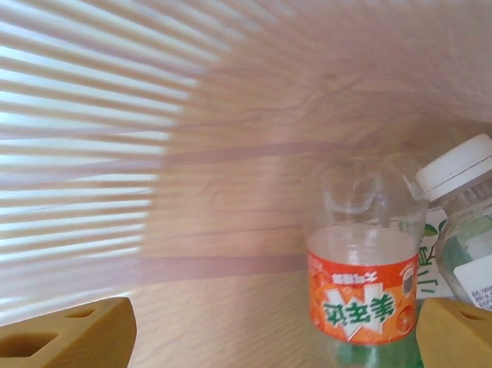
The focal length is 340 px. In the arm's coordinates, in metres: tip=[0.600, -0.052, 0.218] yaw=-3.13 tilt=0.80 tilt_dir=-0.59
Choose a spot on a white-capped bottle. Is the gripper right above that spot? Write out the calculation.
White-capped bottle: pixel (491, 247)
Spot straight below the gripper: (397, 258)
Offset right in the image: about 0.033 m
Offset up in the image: about 0.006 m
Image right, in the arm's axes = (cos(yaw), sin(yaw)) = (cos(-3.13), sin(-3.13)) = (-1.000, -0.012)
Image up, in the arm's axes = (-sin(yaw), cos(yaw)) = (0.012, -1.000)
Move = offset right * image right + offset up * image up = 0.033 * (-1.000, -0.012) + 0.006 * (0.012, -1.000) = (-0.033, -0.006) m
Goal = tip + move = (0.600, -0.052) + (-0.033, -0.006) = (0.567, -0.058) m
Length of the move = sqrt((-0.033)^2 + (-0.006)^2) = 0.034 m
Lined up (within 0.02 m)? 0.034 >= 0.02, so no
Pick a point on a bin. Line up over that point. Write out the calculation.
Bin: pixel (215, 161)
Spot straight below the gripper: (397, 258)
Offset right in the image: about -0.050 m
Offset up in the image: about 0.046 m
Image right, in the arm's axes = (cos(yaw), sin(yaw)) = (cos(-3.13), sin(-3.13)) = (-1.000, -0.012)
Image up, in the arm's axes = (-sin(yaw), cos(yaw)) = (0.012, -1.000)
Move = offset right * image right + offset up * image up = -0.050 * (-1.000, -0.012) + 0.046 * (0.012, -1.000) = (0.051, -0.045) m
Goal = tip + move = (0.600, -0.052) + (0.051, -0.045) = (0.651, -0.097) m
Length of the move = sqrt(0.051^2 + (-0.045)^2) = 0.068 m
Lined up to begin with (within 0.02 m)? 0.068 >= 0.02, so no
